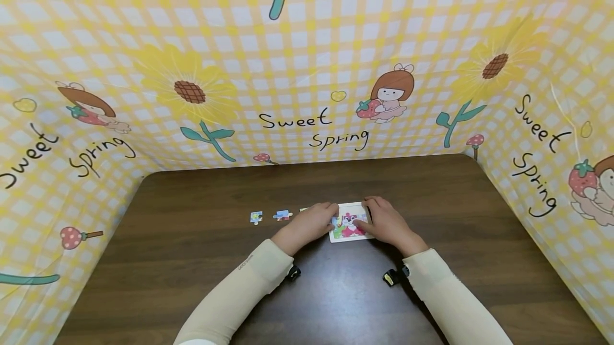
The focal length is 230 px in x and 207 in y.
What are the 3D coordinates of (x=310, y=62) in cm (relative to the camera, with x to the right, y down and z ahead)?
(-1.2, -21.6, 41.4)

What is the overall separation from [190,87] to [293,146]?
0.887ft

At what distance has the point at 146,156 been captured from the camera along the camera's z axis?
0.665 m

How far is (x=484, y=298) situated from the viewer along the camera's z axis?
0.470 metres

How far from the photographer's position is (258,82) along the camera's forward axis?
0.433 metres

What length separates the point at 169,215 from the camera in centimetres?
60.1

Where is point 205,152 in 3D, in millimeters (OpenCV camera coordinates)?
(-303, -62, 635)

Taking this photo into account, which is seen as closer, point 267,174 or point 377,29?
point 377,29

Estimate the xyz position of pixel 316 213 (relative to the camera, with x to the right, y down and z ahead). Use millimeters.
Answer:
(0, 95, 491)

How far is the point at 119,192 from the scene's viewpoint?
647mm

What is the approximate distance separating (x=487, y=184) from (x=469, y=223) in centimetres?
15.4

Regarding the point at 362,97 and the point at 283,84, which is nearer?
the point at 283,84

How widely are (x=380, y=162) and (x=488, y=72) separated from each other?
1.146ft

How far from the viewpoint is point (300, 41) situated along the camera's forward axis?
1.240 ft

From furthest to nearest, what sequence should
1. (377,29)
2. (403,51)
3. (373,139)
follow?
(373,139)
(403,51)
(377,29)

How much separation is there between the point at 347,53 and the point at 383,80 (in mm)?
109

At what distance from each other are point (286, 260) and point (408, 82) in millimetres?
460

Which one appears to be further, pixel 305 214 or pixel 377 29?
pixel 305 214

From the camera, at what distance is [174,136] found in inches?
22.50

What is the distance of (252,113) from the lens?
503mm

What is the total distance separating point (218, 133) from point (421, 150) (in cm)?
57.1

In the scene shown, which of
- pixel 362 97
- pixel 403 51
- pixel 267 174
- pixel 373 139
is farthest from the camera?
pixel 267 174

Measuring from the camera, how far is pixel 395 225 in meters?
0.490
